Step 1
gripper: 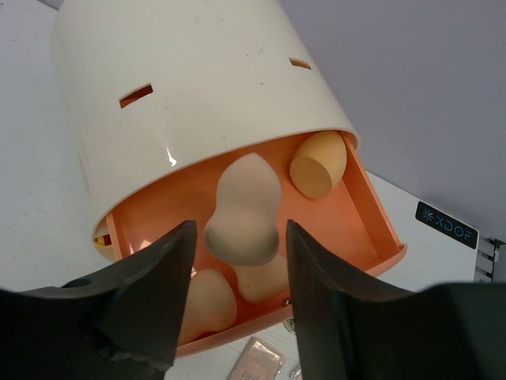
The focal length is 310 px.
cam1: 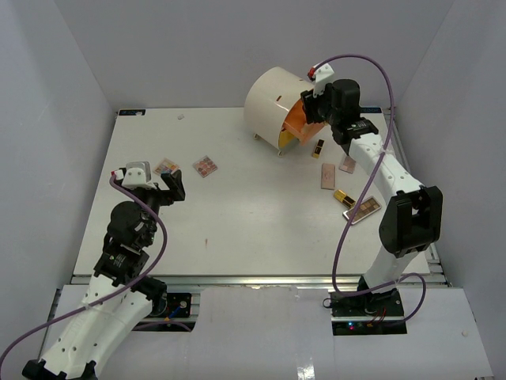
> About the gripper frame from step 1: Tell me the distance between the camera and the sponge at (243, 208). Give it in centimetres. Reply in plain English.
Measured from the camera, the sponge at (243, 208) is 15.1 cm away.
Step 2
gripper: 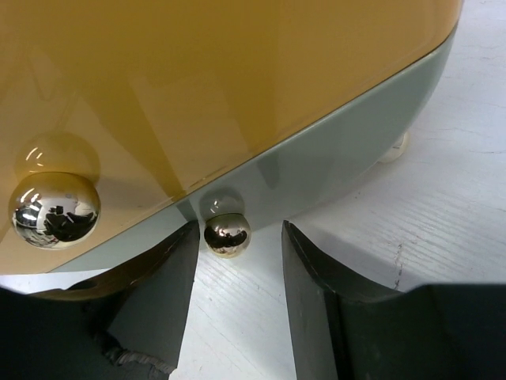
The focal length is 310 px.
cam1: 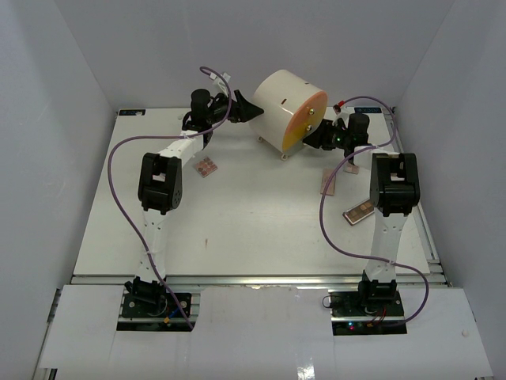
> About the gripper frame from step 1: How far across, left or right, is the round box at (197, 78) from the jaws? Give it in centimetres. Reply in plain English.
The TCP must translate sideways to align with the round box at (197, 78), by 2.7 cm left.
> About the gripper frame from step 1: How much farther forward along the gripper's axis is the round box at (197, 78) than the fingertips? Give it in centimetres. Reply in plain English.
The approach-axis offset between the TCP and the round box at (197, 78) is 8.8 cm.
